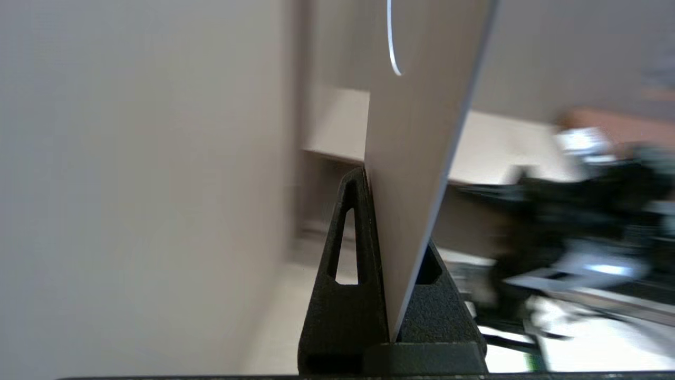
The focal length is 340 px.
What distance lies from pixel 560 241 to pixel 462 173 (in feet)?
1.991

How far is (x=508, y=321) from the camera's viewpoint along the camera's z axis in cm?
50.7

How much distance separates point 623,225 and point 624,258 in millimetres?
39

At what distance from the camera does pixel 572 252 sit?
0.374 m

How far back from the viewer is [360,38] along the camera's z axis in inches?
46.72

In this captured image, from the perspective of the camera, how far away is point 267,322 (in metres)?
1.006

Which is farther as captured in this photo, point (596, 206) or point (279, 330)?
point (279, 330)

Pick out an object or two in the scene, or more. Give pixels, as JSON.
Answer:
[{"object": "sign", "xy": [416, 131]}]

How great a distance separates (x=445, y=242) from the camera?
4.028 ft

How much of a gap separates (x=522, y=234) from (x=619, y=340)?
1.042 m

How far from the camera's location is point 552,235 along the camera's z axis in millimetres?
375

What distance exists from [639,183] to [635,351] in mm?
1072

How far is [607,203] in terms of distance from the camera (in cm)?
35.2

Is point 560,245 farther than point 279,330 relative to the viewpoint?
No

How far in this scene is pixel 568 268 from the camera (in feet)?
1.258

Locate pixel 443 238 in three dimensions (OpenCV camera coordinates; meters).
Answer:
(0.376, 0.158, 1.233)

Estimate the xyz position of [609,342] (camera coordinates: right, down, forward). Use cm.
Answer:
(84.5, 46.0, 106.1)
